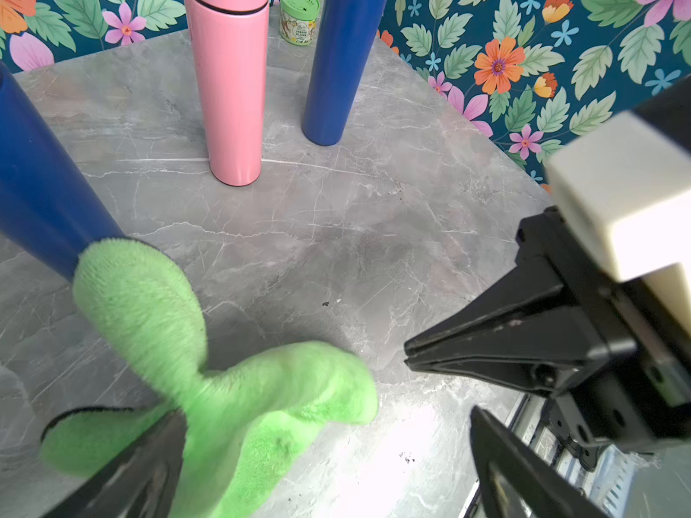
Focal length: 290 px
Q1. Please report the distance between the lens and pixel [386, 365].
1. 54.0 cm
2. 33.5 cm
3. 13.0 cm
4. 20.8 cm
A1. 2. 33.5 cm

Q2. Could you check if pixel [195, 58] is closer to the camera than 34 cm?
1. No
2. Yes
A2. 2. Yes

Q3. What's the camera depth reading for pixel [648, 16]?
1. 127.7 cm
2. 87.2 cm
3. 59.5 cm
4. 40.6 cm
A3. 4. 40.6 cm

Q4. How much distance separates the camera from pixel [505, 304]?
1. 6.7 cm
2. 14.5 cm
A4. 2. 14.5 cm

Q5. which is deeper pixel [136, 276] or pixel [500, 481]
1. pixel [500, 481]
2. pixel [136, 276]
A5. 2. pixel [136, 276]

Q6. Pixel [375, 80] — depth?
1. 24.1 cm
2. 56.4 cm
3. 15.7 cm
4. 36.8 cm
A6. 2. 56.4 cm

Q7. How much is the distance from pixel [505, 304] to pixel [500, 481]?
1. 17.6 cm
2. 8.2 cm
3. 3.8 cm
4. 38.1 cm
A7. 2. 8.2 cm

